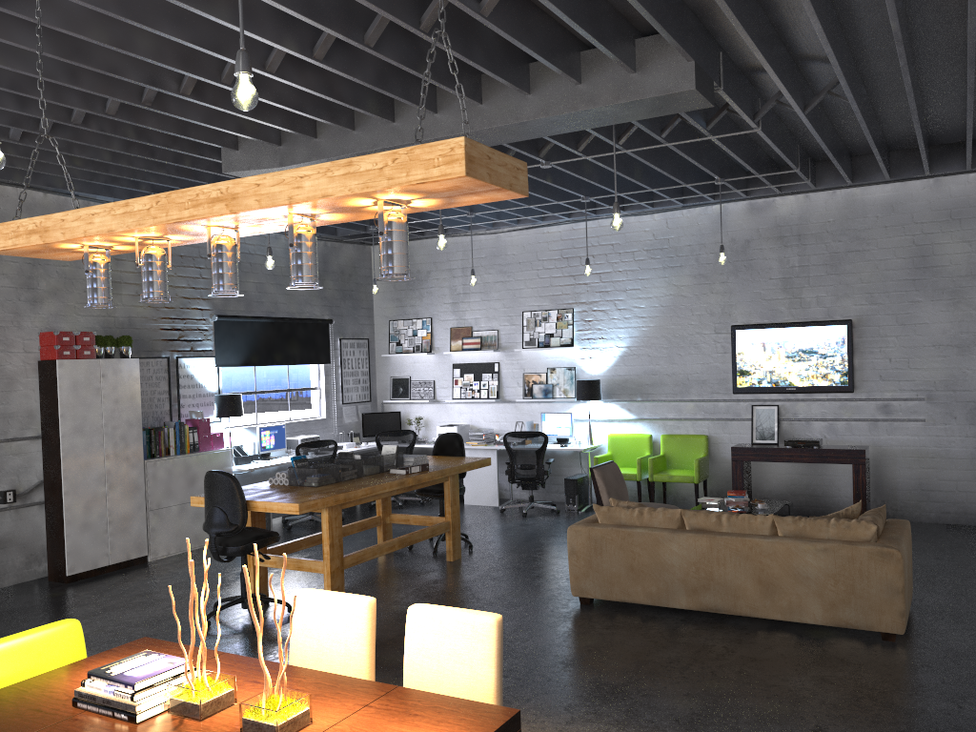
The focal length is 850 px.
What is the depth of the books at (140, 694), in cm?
291.1
